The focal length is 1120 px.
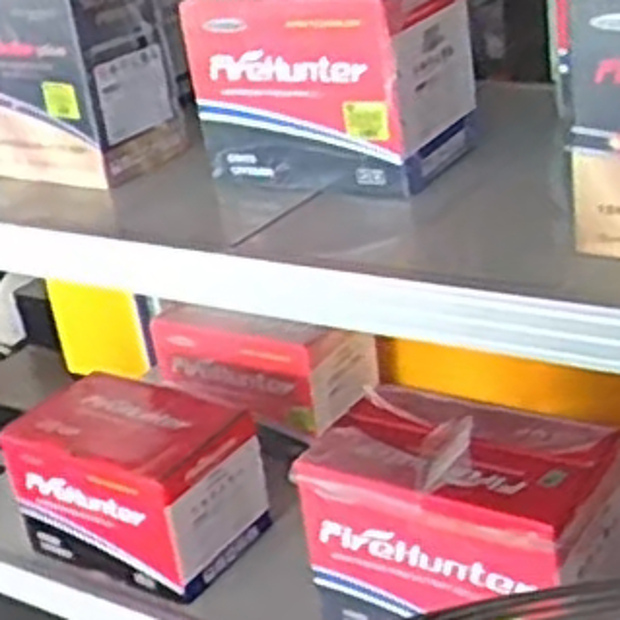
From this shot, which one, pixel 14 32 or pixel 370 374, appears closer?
pixel 14 32

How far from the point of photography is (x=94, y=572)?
1.449 meters

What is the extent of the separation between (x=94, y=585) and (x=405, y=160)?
2.349 ft

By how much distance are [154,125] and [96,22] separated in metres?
0.143

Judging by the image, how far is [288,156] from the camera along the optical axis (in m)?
1.164

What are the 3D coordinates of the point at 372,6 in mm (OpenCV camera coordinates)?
(57, -279, 1028)

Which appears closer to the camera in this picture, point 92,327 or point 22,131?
point 22,131

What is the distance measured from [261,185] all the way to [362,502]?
0.352 meters

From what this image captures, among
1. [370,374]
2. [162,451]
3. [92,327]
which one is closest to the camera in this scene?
[162,451]

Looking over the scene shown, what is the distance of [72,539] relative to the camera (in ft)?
4.770

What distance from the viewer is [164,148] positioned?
1300mm

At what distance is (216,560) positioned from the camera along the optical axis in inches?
56.27

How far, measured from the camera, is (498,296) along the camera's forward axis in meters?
0.898

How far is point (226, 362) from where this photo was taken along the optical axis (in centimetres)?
162.5

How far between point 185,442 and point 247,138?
427 millimetres

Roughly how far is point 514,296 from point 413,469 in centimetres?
32.3

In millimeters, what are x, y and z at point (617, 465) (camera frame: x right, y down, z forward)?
(321, 163, 1155)

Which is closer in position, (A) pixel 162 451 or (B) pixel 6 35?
(B) pixel 6 35

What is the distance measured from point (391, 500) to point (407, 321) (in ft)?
0.839

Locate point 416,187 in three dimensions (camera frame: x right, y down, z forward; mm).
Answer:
(105, -121, 1099)

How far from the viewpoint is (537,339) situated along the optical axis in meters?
0.891

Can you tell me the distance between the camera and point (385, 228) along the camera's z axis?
1.133 m

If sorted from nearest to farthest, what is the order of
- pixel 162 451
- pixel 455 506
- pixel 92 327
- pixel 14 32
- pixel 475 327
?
pixel 475 327 → pixel 455 506 → pixel 14 32 → pixel 162 451 → pixel 92 327
